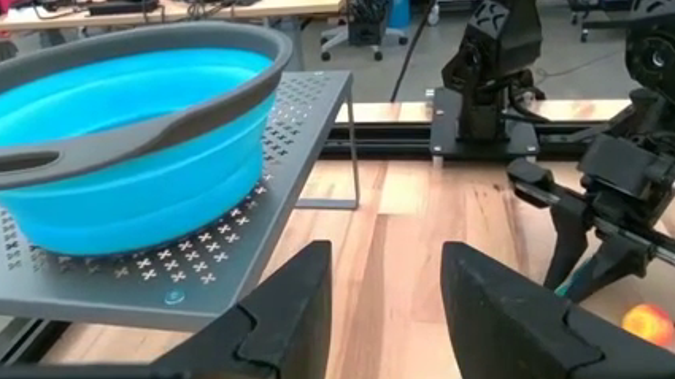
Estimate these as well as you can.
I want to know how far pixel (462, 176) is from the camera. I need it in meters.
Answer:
0.597 m
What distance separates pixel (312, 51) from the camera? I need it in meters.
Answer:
3.593 m
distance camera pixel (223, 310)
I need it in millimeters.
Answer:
231 mm
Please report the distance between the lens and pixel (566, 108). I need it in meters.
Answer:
0.723 m
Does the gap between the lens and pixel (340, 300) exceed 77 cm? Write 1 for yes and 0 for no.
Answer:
0
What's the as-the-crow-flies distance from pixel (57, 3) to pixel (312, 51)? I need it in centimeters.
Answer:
174.8 cm
